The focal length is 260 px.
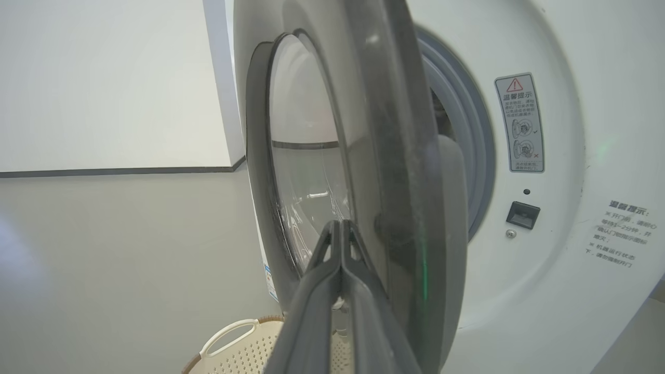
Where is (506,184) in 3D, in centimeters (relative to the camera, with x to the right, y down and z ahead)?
(14.9, 0.0, 21.3)

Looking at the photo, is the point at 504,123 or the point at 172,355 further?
the point at 172,355

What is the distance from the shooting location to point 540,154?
189mm

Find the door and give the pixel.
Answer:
[395,156]

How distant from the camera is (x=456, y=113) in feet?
0.728

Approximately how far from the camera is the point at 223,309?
0.634 meters

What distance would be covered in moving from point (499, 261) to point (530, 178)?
0.279 ft

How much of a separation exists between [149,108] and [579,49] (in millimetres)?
1680

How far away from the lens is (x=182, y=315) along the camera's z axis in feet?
2.008

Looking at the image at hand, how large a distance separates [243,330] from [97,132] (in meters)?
1.547

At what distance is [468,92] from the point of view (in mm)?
212

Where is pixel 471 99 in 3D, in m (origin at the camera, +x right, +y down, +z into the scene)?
(0.118, -0.072, 0.212)

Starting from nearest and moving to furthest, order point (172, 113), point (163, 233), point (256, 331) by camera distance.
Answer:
point (256, 331), point (163, 233), point (172, 113)

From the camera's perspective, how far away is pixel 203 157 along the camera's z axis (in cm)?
144.3

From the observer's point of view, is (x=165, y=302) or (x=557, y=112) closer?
(x=557, y=112)

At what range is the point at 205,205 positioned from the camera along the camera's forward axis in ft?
3.784

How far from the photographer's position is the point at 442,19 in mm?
206

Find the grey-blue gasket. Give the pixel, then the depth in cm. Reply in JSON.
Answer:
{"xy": [480, 156], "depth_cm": 22.2}

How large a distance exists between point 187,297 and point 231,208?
0.505 metres
